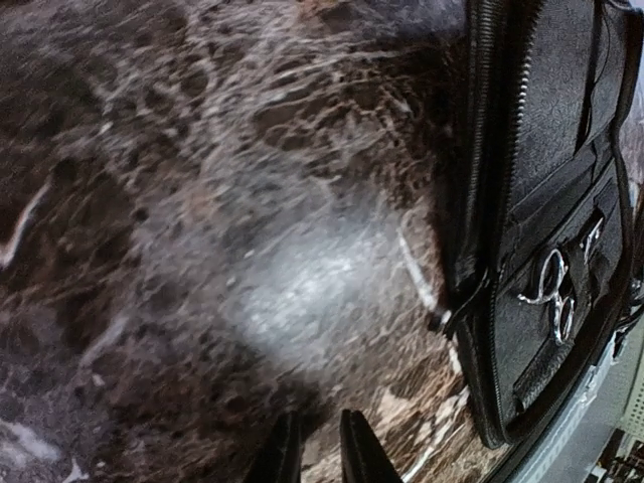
> I'd like the distance from the camera to the spot at pixel (258,206). Report lengths in mm.
84 millimetres.
> Which of the spot at pixel (193,350) and the spot at pixel (582,394) is at the front, depth-wise?
The spot at pixel (193,350).
> What distance is the spot at pixel (251,388) from the camera at (mm)?
88 millimetres.
> Estimate how far from the lens the spot at pixel (137,98) is. Report lengths in mm.
67 millimetres.
> Report the depth value at the spot at pixel (470,89). Report lengths in mm.
65 millimetres.
> Give the depth of the spot at pixel (191,109) relative to the camera. Report lengths in mm.
73 millimetres.
> What is the true 3D distance from the spot at pixel (470,89) to the spot at pixel (258,206) (mm)?
57 millimetres.
